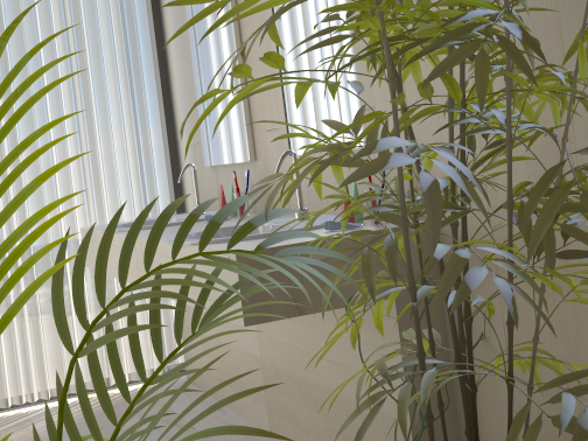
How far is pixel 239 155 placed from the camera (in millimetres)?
4057

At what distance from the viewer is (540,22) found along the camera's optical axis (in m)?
2.07

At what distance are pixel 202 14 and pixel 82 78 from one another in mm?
3673

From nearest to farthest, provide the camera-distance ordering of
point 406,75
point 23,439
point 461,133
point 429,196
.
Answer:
point 429,196
point 461,133
point 406,75
point 23,439

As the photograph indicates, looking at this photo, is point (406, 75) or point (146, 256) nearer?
point (146, 256)

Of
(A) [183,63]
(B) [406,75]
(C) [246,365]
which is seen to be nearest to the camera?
(B) [406,75]

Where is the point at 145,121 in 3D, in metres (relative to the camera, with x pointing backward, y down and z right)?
(-4.90, -0.47, -0.70)

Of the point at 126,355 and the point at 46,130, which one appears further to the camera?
the point at 126,355

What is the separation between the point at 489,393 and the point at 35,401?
2905 millimetres

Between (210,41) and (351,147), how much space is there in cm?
300

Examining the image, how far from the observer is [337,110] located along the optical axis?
3145mm

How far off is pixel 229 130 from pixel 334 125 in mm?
2486

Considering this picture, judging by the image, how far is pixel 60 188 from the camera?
482cm

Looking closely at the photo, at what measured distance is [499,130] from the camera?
1.36m

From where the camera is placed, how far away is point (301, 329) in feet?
10.9

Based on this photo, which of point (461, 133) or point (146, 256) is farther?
point (461, 133)

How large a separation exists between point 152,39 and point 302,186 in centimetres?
172

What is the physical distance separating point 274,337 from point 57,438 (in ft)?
7.82

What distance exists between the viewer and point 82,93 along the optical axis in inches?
191

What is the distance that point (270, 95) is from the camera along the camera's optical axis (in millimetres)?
3697

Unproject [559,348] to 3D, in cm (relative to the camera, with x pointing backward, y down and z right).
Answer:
(-219, 27, 56)

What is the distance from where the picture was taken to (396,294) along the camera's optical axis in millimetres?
1597

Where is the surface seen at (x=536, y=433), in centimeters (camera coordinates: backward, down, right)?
(-132, 27, 31)
